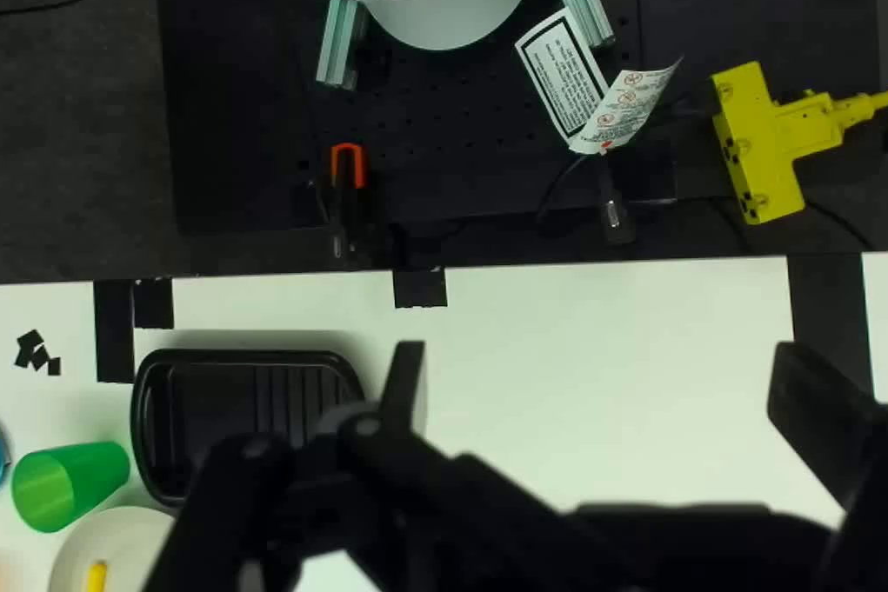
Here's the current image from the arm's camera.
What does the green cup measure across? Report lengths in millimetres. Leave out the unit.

67

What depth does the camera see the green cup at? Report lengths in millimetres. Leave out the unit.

587

